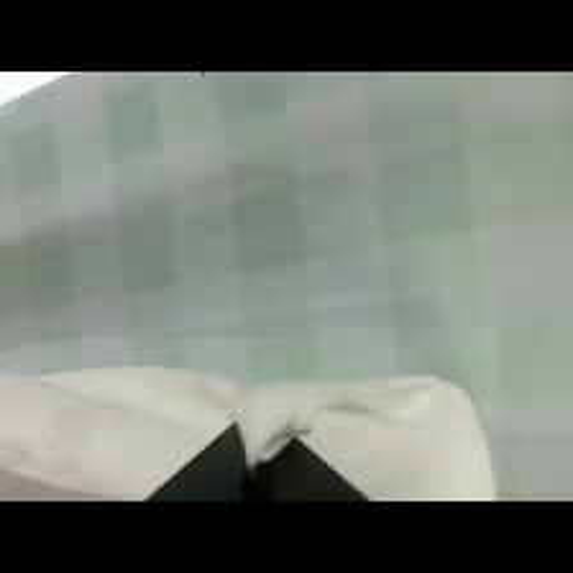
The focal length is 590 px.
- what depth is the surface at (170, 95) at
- 33.2 cm
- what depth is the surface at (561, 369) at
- 25.1 cm
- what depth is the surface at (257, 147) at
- 30.9 cm
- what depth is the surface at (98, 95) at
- 35.7 cm
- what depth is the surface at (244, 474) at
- 16.7 cm
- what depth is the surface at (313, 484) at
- 13.9 cm
